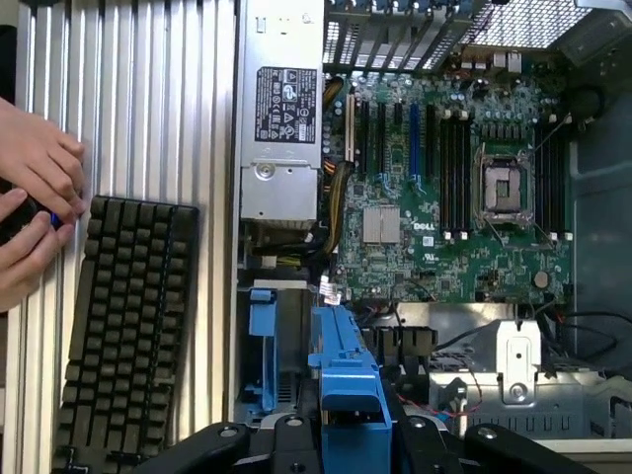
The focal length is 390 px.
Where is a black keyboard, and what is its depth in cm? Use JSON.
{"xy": [134, 296], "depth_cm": 44.2}
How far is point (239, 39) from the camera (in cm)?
32.6
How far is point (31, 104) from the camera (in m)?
0.482
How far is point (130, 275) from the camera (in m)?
0.448
